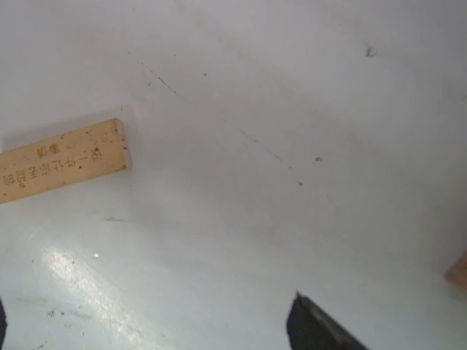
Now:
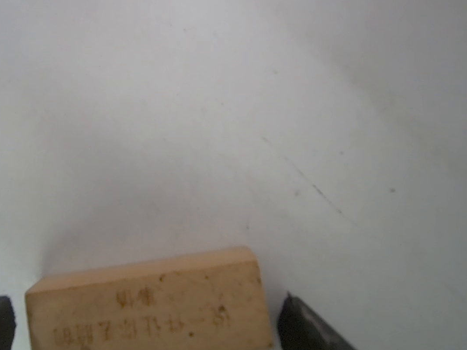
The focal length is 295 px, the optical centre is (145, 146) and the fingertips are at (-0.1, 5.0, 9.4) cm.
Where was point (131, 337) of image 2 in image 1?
[47, 173]
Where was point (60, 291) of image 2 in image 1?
[5, 153]
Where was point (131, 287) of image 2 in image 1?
[45, 145]
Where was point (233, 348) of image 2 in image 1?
[104, 171]
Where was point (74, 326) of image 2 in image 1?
[14, 172]
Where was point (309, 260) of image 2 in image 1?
[157, 123]
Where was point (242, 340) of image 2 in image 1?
[108, 165]
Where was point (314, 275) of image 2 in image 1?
[160, 132]
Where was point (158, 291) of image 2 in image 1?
[61, 145]
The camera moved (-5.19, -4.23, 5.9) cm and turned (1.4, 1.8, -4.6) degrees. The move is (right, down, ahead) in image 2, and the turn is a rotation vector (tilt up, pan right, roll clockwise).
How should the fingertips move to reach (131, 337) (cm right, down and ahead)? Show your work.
Same point in image 1: (47, 173)
Lens distortion: small
Without the rotation = (47, 173) rotated by (-1.4, -1.8, 4.6) degrees = (34, 172)
Shift in y = 172 − 337 = -165 px
Pixels from centre = 172 − 146 = 26 px
Depth = (focal length × move down − pixels from centre × move ahead) / shift = (295 × (-4.23) − 26 × 5.9) / (-165) = (-1247.85 − 153.4) / (-165) = -1401.25 / (-165) = 8.5 cm
Right of the camera ≈ -0.4 cm
Down from the camera ≈ 5.2 cm
Offset = (right, down, depth) − fingertips = (-0.4, 5.2, 8.5) − (-0.1, 5.0, 9.4) = (-0.3, 0.2, -0.9) cm
Between the fingers? yes
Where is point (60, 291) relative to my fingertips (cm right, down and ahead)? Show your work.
Same point in image 1: (5, 153)
Lens distortion: small
Without the rotation = (5, 153) rotated by (-1.4, -1.8, 4.6) degrees = (-7, 149)
Shift in y = 149 − 291 = -142 px
Pixels from centre = 149 − 146 = 3 px
Depth = (focal length × move down − pixels from centre × move ahead) / shift = (295 × (-4.23) − 3 × 5.9) / (-142) = (-1247.85 − 17.7) / (-142) = -1265.55 / (-142) = 8.9 cm
Right of the camera ≈ -2.6 cm
Down from the camera ≈ 4.1 cm
Offset = (right, down, depth) − fingertips = (-2.6, 4.1, 8.9) − (-0.1, 5.0, 9.4) = (-2.5, -0.9, -0.5) cm
Between the fingers? maybe
